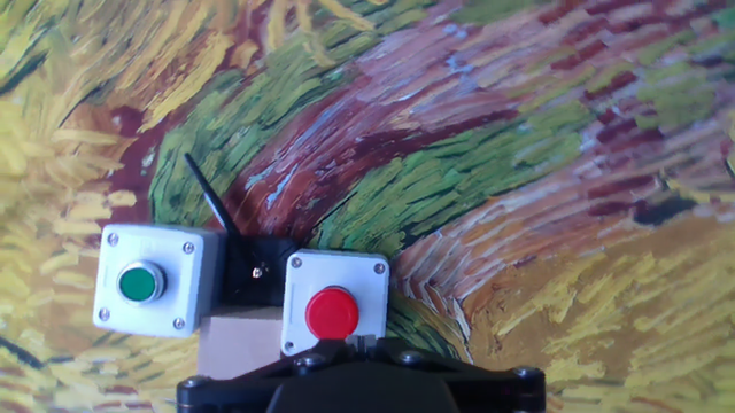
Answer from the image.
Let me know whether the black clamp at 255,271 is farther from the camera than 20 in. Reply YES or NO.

NO

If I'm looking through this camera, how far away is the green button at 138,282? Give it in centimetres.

34 cm

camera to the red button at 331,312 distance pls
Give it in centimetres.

33 cm

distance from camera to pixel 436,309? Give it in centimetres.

42 cm

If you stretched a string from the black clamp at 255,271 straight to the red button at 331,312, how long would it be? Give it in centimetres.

10 cm

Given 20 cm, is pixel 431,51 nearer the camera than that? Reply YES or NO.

NO

